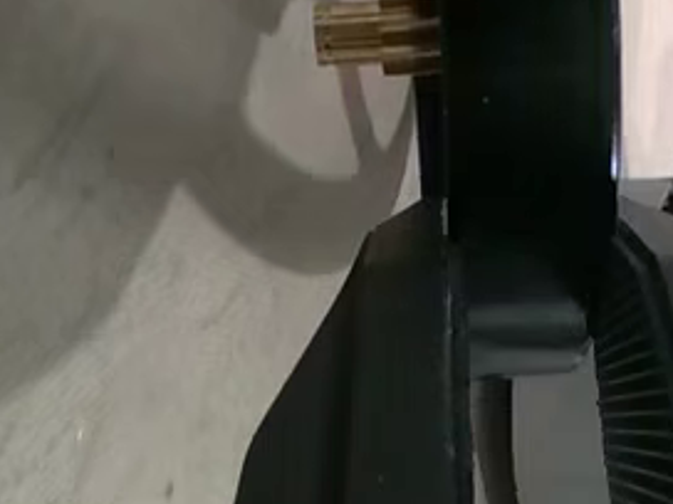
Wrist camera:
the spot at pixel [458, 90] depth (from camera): 79 mm
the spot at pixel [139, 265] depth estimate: 105 mm
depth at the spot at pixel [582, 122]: 79 mm
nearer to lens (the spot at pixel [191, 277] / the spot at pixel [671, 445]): the spot at pixel [671, 445]
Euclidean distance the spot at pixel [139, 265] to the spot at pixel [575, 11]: 53 mm
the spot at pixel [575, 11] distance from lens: 77 mm
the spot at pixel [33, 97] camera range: 90 mm
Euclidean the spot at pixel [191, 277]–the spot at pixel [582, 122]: 51 mm
